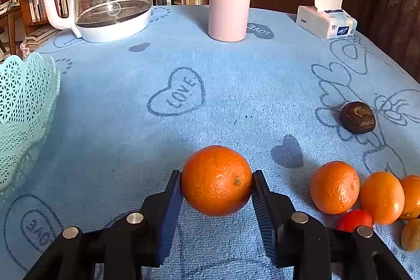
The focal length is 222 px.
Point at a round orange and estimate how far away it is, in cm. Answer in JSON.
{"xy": [215, 181], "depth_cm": 10.1}
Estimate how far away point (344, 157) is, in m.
0.179
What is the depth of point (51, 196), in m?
0.129
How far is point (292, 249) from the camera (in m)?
0.064
